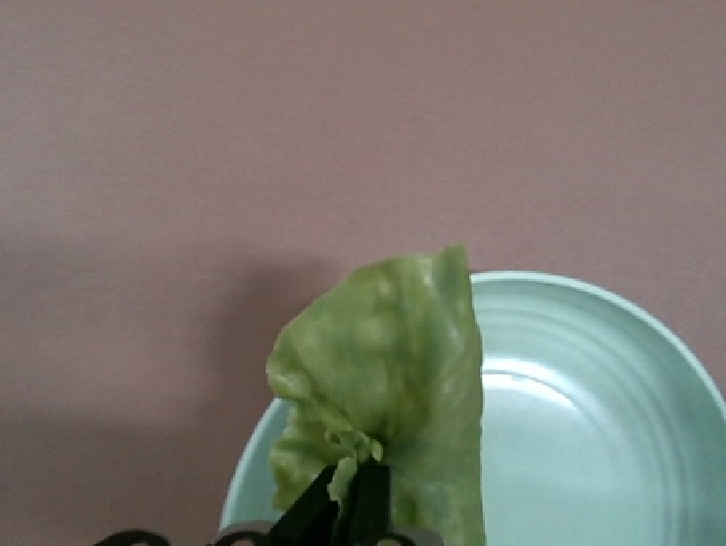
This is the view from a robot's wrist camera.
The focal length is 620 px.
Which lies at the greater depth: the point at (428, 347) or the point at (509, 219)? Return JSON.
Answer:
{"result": "point at (509, 219)"}
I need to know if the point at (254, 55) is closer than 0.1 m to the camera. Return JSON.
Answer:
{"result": false}
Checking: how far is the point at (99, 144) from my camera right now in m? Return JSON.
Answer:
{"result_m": 0.212}
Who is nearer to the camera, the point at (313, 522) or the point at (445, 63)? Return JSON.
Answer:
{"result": "point at (313, 522)"}
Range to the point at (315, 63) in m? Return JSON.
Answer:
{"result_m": 0.226}
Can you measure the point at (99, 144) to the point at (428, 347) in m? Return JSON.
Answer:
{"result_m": 0.136}
